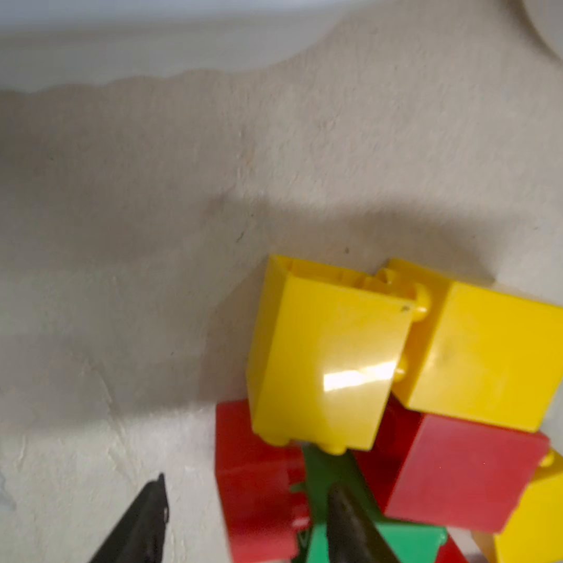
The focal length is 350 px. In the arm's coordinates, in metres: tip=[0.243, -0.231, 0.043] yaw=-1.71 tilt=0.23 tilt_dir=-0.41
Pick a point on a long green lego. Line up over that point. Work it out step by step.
Long green lego: at (415, 540)
Where the gripper would land: (244, 498)
Error right in the image ≈ 0.051 m
Error up in the image ≈ -0.018 m
Image right, in the arm's axes = (cos(yaw), sin(yaw)) = (cos(-1.71), sin(-1.71)) = (-0.139, -0.990)
Image up, in the arm's axes = (-sin(yaw), cos(yaw)) = (0.990, -0.139)
Move = error right * image right + error up * image up = 0.051 * (-0.139, -0.990) + (-0.018) * (0.990, -0.139) = (-0.025, -0.048) m
Target = tip + move = (0.243, -0.231) + (-0.025, -0.048) = (0.218, -0.279) m
Length of the move = sqrt((-0.025)^2 + (-0.048)^2) = 0.054 m
Already lined up (within 0.02 m)? 0.054 >= 0.02, so no
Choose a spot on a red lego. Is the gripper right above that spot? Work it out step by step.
Red lego: at (446, 470)
Where the gripper would land: (244, 498)
Error right in the image ≈ 0.057 m
Error up in the image ≈ 0.005 m
Image right, in the arm's axes = (cos(yaw), sin(yaw)) = (cos(-1.71), sin(-1.71)) = (-0.139, -0.990)
Image up, in the arm's axes = (-sin(yaw), cos(yaw)) = (0.990, -0.139)
Move = error right * image right + error up * image up = 0.057 * (-0.139, -0.990) + 0.005 * (0.990, -0.139) = (-0.003, -0.057) m
Target = tip + move = (0.243, -0.231) + (-0.003, -0.057) = (0.240, -0.288) m
Length of the move = sqrt((-0.003)^2 + (-0.057)^2) = 0.057 m
Lined up (within 0.02 m)? 0.057 >= 0.02, so no
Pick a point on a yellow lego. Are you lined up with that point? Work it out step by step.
Yellow lego: at (540, 538)
Where the gripper would land: (244, 498)
Error right in the image ≈ 0.110 m
Error up in the image ≈ -0.037 m
Image right, in the arm's axes = (cos(yaw), sin(yaw)) = (cos(-1.71), sin(-1.71)) = (-0.139, -0.990)
Image up, in the arm's axes = (-sin(yaw), cos(yaw)) = (0.990, -0.139)
Move = error right * image right + error up * image up = 0.110 * (-0.139, -0.990) + (-0.037) * (0.990, -0.139) = (-0.052, -0.104) m
Target = tip + move = (0.243, -0.231) + (-0.052, -0.104) = (0.191, -0.335) m
Length of the move = sqrt((-0.052)^2 + (-0.104)^2) = 0.116 m
Lined up (within 0.02 m)? 0.116 >= 0.02, so no
